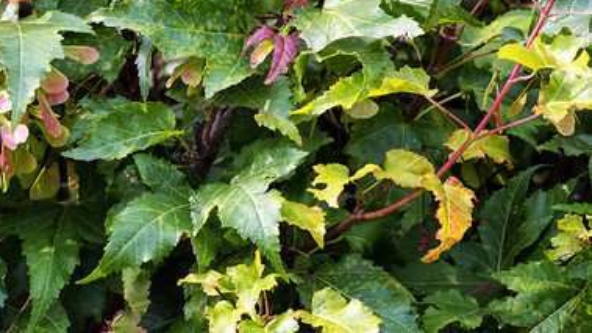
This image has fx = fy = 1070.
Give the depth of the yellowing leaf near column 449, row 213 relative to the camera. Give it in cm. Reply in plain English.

Approximately 54.3 cm.

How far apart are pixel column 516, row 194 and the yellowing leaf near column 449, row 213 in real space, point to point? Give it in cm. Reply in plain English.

They're about 12.1 cm apart.

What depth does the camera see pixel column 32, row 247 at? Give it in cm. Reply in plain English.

Somewhere near 62.8 cm.

